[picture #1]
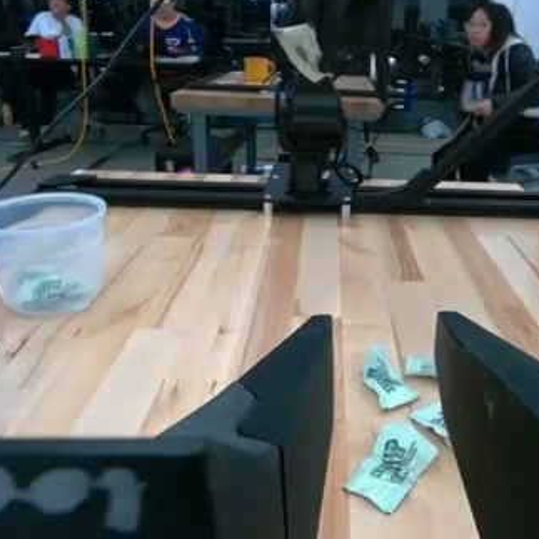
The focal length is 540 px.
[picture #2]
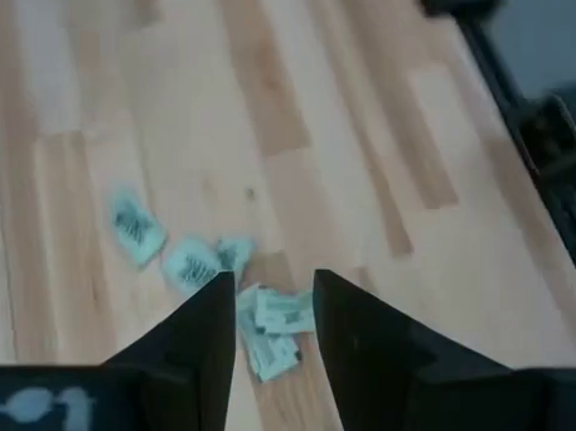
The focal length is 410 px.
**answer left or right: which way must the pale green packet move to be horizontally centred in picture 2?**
Right

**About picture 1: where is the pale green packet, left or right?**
Right

